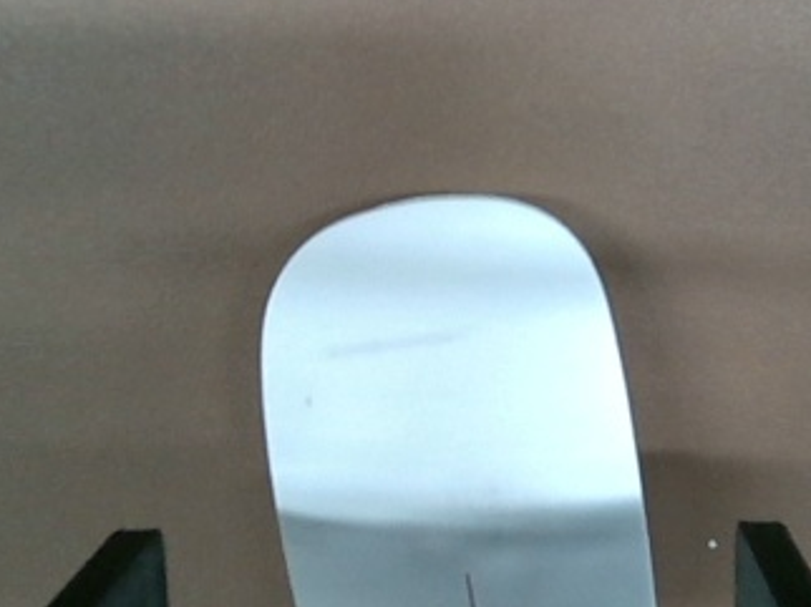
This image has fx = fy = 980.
Query: how far r the fingers from the mouse
Answer in meters.
Result: 0.019 metres.
